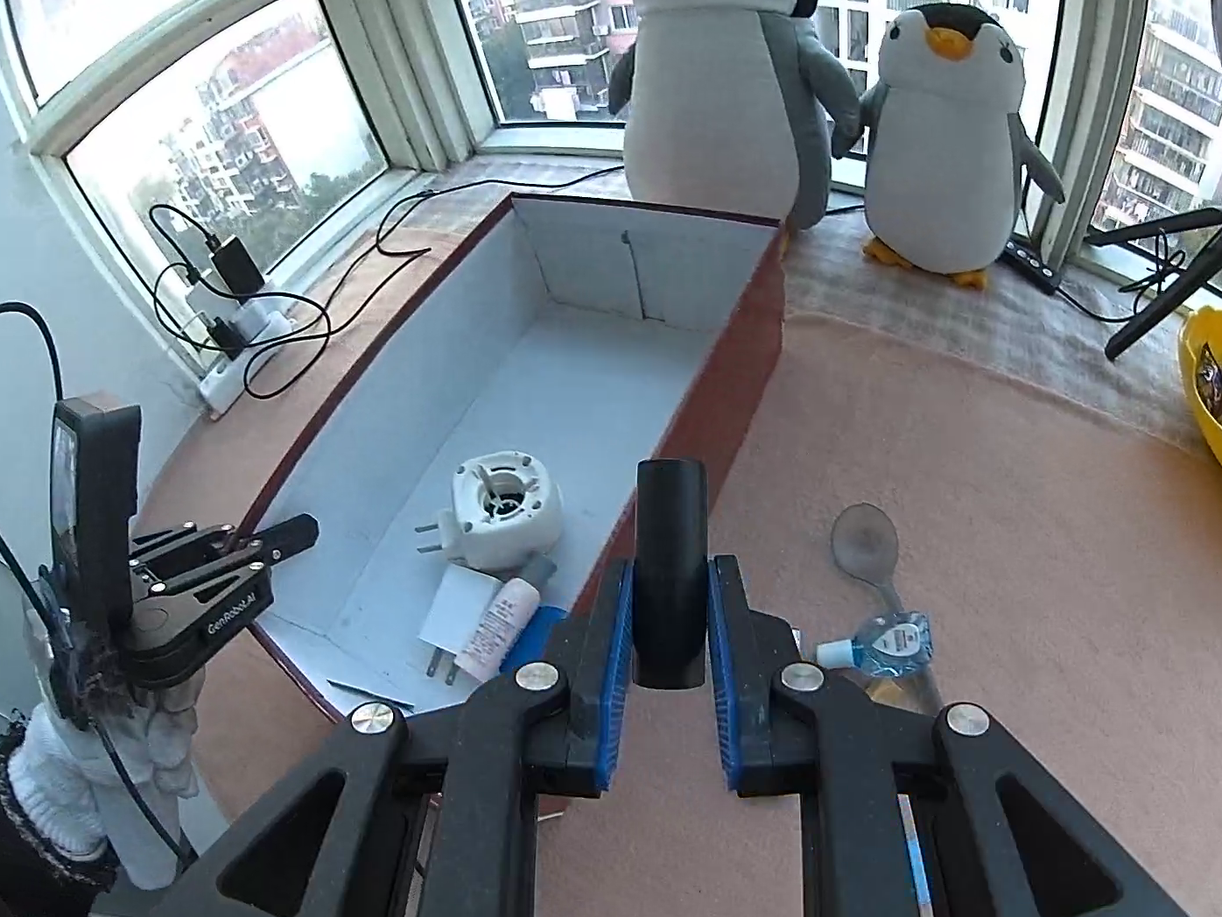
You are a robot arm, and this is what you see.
(1) If a flash went off at the camera, which object would its light reach first, the black tube at (673, 514) or the white cap at (839, 652)? Answer in JSON.
Solution: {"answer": "the black tube"}
(2) With fake shallow focus locked on the nearest part of the scene, which of the white cap at (839, 652) or the black tube at (673, 514) would look softer? Answer in JSON.
Solution: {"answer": "the white cap"}
(3) If the image is split into two equal columns numbered 0 and 1 from the left, which holds the white cap at (839, 652), column 1 or column 0? Answer in JSON.
Solution: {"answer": "column 1"}
